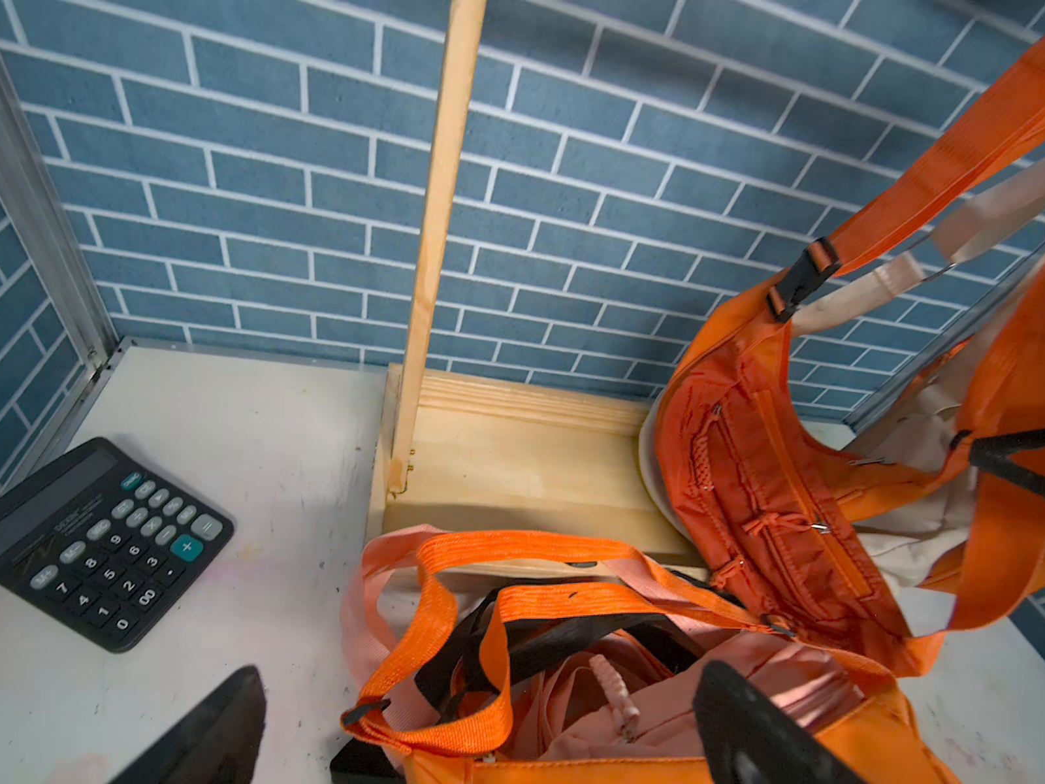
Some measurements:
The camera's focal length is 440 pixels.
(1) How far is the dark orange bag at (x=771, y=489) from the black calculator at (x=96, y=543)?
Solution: 23.5 inches
